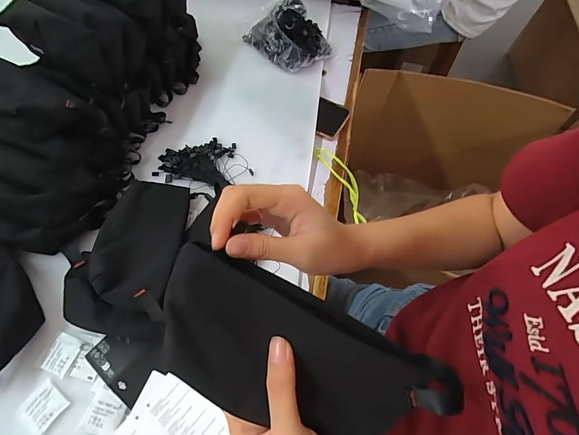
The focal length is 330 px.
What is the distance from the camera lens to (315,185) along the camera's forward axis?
52.0 cm

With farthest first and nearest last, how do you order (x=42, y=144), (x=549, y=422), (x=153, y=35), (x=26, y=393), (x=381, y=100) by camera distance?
(x=381, y=100) → (x=153, y=35) → (x=42, y=144) → (x=26, y=393) → (x=549, y=422)

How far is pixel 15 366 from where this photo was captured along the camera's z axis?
369 mm

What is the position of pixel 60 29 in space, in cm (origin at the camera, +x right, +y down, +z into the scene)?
(-29.7, -24.3, 39.7)

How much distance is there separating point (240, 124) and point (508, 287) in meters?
0.44

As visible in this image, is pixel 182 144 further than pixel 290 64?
No

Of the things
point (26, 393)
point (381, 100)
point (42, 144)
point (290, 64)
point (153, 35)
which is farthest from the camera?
point (381, 100)

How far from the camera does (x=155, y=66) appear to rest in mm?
522

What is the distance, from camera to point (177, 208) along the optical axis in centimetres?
45.6

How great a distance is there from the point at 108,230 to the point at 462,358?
386 millimetres

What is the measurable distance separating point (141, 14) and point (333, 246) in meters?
0.45

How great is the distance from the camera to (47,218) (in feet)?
1.34

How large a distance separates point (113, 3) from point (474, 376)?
2.030 feet

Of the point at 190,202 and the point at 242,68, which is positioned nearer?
the point at 190,202

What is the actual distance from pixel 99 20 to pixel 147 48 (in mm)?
87

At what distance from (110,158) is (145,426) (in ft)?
1.15

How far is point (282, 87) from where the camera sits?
594 mm

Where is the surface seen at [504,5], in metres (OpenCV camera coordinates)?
(0.594, -0.592, 0.922)

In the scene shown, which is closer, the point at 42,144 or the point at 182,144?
the point at 42,144

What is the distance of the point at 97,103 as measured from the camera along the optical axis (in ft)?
1.48

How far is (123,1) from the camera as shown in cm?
44.8

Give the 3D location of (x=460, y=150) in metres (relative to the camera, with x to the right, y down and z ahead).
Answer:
(0.555, -0.224, 1.112)

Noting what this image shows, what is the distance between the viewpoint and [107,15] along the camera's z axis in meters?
0.42
